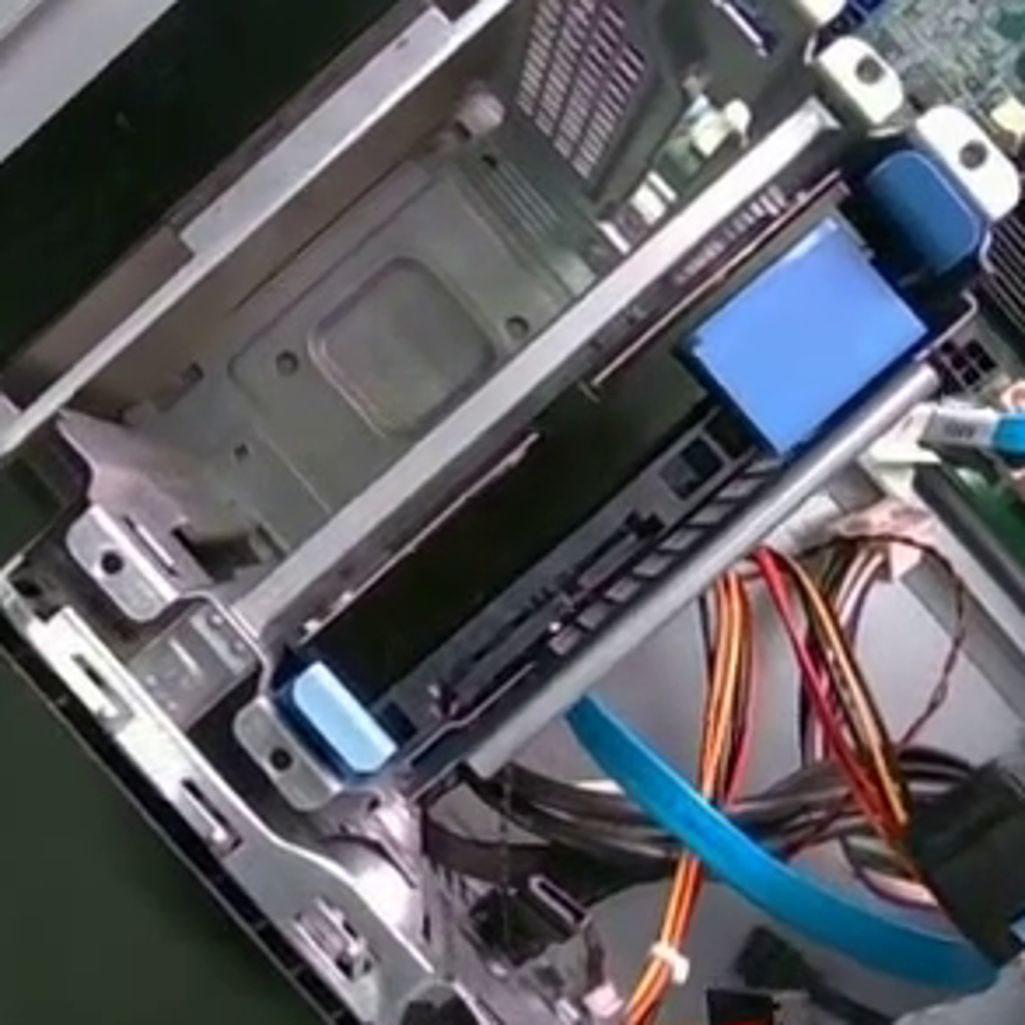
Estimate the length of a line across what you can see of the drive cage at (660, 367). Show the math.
Actual size ≈ 14.0 cm
Edge pixels: (177, 813), (946, 105)
Apparent size = √((946 - 177)² + (813 - 105)²) = 1045 px
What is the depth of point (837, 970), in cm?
34.2
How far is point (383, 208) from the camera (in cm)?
34.2
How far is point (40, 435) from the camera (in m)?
0.185
